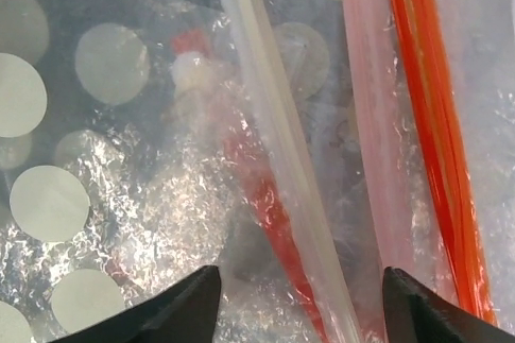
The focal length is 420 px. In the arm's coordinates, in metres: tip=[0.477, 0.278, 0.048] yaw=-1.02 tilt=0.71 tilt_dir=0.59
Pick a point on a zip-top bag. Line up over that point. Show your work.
Zip-top bag: pixel (46, 196)
Going straight down, the gripper lands at: (301, 263)
Offset right in the picture ≈ -0.098 m
Offset up in the picture ≈ 0.026 m
Picture right, in the arm's axes = (cos(yaw), sin(yaw)) = (cos(-1.02), sin(-1.02)) = (0.523, -0.852)
Picture up, in the arm's axes = (-sin(yaw), cos(yaw)) = (0.852, 0.523)
Move = offset right × picture right + offset up × picture up = -0.098 × (0.523, -0.852) + 0.026 × (0.852, 0.523) = (-0.029, 0.097) m
New position = tip + move = (0.477, 0.278) + (-0.029, 0.097) = (0.448, 0.375) m
Length of the move = √((-0.029)² + 0.097²) = 0.101 m
Lined up already (within 0.02 m)? 0.101 ≥ 0.02, so no
